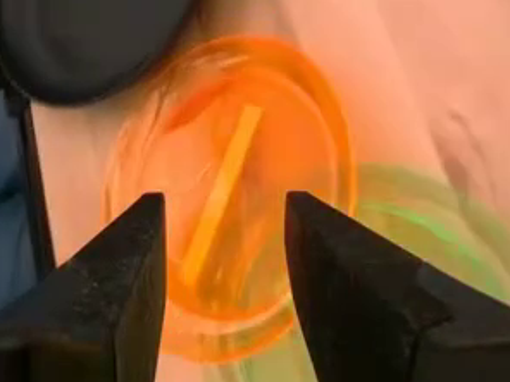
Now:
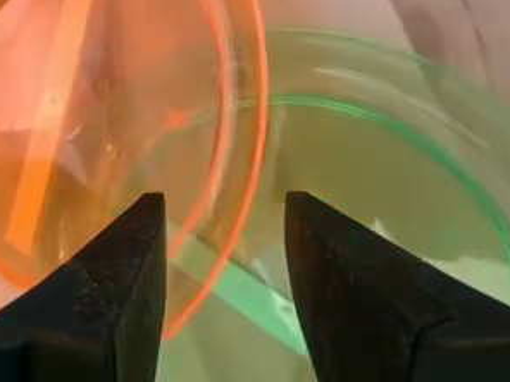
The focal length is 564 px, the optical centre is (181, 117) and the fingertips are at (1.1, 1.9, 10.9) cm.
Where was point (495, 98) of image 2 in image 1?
[499, 220]
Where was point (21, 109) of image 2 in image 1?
[197, 197]
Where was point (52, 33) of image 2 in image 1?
[224, 152]
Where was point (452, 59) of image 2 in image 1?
[473, 191]
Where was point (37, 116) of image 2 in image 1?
[207, 203]
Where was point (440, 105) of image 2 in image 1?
[466, 221]
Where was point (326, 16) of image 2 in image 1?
[396, 158]
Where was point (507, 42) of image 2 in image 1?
[507, 185]
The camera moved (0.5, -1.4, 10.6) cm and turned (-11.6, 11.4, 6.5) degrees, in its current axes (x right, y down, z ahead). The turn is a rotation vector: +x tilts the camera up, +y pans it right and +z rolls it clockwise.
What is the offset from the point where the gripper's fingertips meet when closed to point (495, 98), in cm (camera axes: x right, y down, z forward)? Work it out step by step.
Same point in image 1: (499, 220)
Lens distortion: small
Without the rotation = (499, 220) rotated by (11.6, -11.4, -6.5) degrees = (364, 74)
Parallax in x = 364 − 495 = -131 px
Pixels from centre = 364 − 181 = 183 px
Depth = (focal length × move right − pixels from centre × move ahead) ÷ parallax = (564 × 0.5 − 183 × 10.6) ÷ (-131) = (282 − 1939.8) ÷ (-131) = -1657.8 ÷ (-131) = 12.7 cm
Right of the camera = (x − centre x) × depth ÷ focal length = (495 − 181) × 12.7 ÷ 564 = 7.1 cm
Down from the camera = (y − centre y) × depth ÷ focal length = (98 − 117) × 12.7 ÷ 564 = -0.4 cm
Offset = (right, down, depth) − fingertips = (7.1, -0.4, 12.7) − (1.1, 1.9, 10.9) = (6.0, -2.3, 1.8) cm
If I closed now, would that point be between the fingertips? no
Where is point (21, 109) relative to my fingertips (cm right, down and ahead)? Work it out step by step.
Same point in image 1: (197, 197)
Lens distortion: small
Without the rotation = (197, 197) rotated by (11.6, -11.4, -6.5) degrees = (87, 87)
Parallax in x = 87 − 21 = 66 px
Pixels from centre = 87 − 181 = -94 px
Depth = (focal length × move right − pixels from centre × move ahead) ÷ parallax = (564 × 0.5 − (-94) × 10.6) ÷ 66 = (282 − (-996.4)) ÷ 66 = 1278.4 ÷ 66 = 19.4 cm
Right of the camera = (x − centre x) × depth ÷ focal length = (21 − 181) × 19.4 ÷ 564 = -5.5 cm
Down from the camera = (y − centre y) × depth ÷ focal length = (109 − 117) × 19.4 ÷ 564 = -0.3 cm
Offset = (right, down, depth) − fingertips = (-5.5, -0.3, 19.4) − (1.1, 1.9, 10.9) = (-6.6, -2.2, 8.5) cm
If I closed now, would that point be between the fingertips? no
